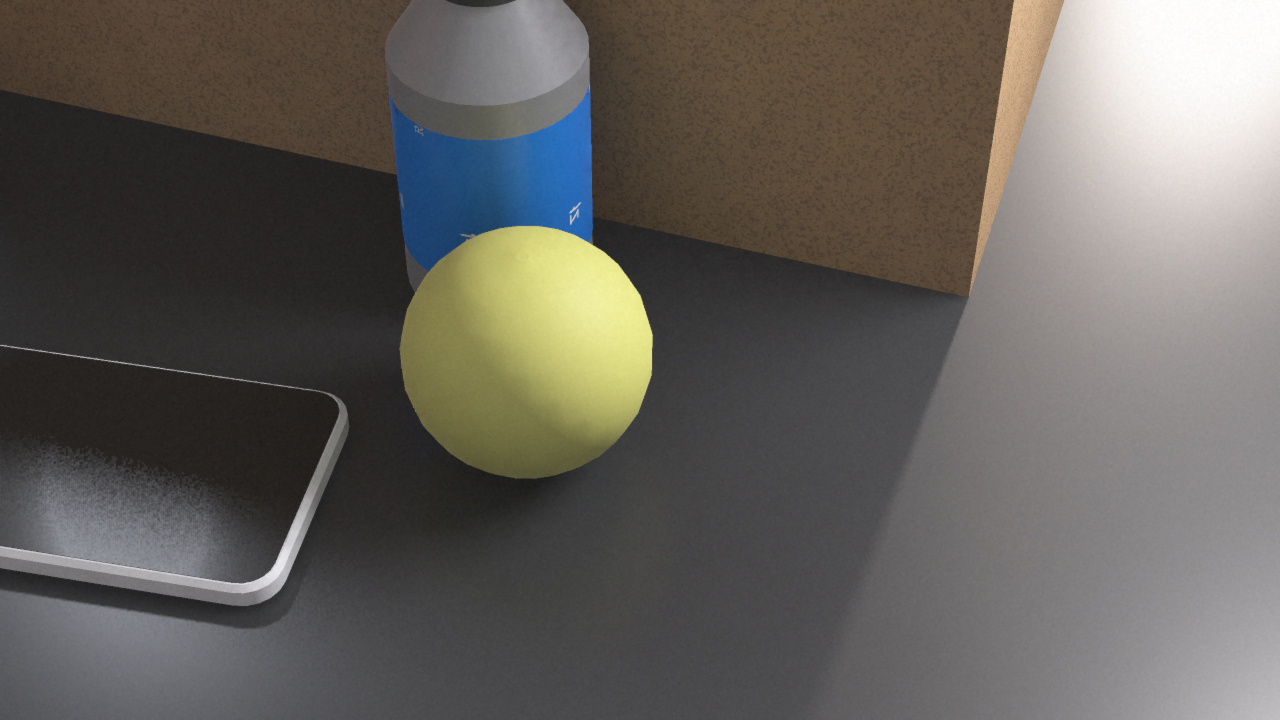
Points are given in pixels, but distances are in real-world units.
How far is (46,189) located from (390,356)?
0.138 meters

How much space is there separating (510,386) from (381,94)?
0.511ft

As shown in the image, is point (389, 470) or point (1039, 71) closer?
point (389, 470)

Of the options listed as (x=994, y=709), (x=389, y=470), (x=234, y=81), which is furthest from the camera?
(x=234, y=81)

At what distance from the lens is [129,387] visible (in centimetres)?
56.4

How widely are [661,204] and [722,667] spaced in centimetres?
16.9

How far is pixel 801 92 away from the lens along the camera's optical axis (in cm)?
57.3

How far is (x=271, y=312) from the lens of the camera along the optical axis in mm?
598

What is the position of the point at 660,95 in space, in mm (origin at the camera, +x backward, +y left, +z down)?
(-590, -6, -77)

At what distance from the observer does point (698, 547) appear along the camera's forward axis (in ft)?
1.746

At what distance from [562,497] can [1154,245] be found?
0.206m

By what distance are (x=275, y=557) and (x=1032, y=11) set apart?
270 mm

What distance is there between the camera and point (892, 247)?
0.600m

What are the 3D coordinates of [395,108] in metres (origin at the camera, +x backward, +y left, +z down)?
(-0.558, 0.067, -0.069)

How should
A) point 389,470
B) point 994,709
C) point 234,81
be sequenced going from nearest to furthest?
point 994,709
point 389,470
point 234,81

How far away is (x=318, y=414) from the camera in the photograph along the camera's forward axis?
0.556 m

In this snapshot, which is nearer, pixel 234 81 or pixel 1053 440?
pixel 1053 440

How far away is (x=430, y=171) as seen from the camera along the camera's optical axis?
1.837 ft

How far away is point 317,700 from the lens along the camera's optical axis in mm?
496

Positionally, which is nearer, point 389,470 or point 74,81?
point 389,470

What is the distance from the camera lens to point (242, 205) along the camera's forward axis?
0.634 meters

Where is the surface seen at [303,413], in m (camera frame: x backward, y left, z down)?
(-0.556, 0.092, 0.015)

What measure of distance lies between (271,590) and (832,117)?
204mm
